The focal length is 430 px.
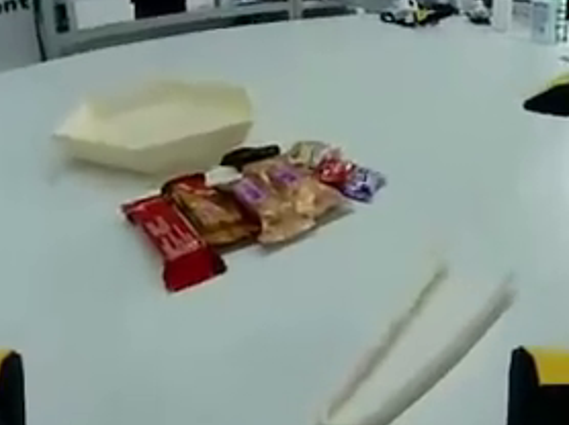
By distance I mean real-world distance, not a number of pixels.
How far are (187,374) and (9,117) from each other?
52.7 centimetres

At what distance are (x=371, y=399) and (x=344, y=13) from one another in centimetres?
293.9

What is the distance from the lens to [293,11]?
2.353 meters

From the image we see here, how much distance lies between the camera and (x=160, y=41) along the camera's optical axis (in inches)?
38.99

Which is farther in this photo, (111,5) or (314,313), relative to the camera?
(111,5)

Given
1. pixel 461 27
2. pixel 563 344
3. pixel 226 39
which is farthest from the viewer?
pixel 461 27

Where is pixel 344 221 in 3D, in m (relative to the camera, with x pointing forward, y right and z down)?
(0.291, 0.041, 0.006)

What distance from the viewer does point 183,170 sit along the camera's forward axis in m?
0.354

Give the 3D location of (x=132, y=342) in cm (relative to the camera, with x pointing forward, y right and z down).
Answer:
(20.0, -7.5, 6.6)

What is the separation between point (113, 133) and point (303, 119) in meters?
0.206

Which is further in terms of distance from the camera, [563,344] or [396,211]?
[396,211]

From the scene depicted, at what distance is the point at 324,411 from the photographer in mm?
162

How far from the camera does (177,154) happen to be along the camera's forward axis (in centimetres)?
34.2

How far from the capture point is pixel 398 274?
0.242 m

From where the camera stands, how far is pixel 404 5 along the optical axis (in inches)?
44.73

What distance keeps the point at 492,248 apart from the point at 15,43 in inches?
103.93

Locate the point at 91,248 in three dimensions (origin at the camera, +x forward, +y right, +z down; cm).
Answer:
(26.5, -12.7, 2.6)

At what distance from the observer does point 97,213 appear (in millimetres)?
303

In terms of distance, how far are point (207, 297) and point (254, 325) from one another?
0.111 ft

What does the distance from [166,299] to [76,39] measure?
2.005m

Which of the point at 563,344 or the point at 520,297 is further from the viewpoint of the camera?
the point at 520,297

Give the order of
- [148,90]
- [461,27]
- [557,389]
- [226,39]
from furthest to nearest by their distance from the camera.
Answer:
[461,27]
[226,39]
[148,90]
[557,389]

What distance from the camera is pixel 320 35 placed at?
993 millimetres
